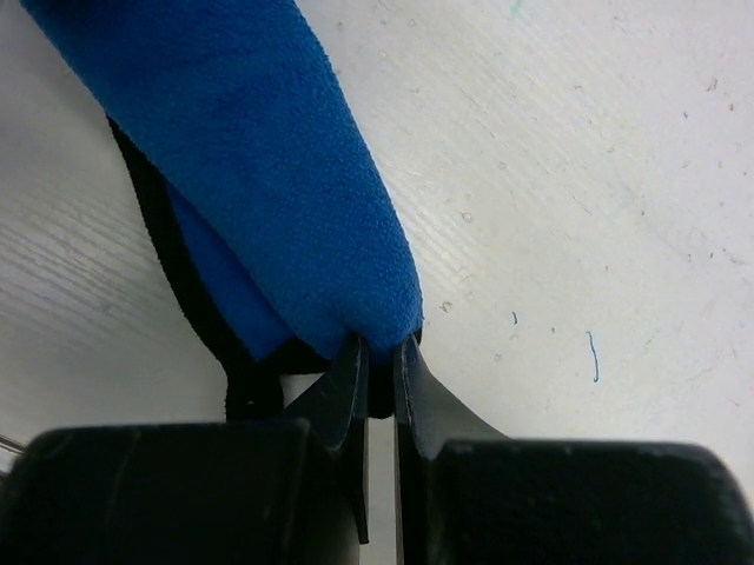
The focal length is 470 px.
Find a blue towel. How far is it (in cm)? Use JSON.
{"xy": [220, 87], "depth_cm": 12.6}
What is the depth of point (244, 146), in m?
0.129
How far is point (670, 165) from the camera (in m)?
0.205
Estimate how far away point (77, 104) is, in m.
0.140
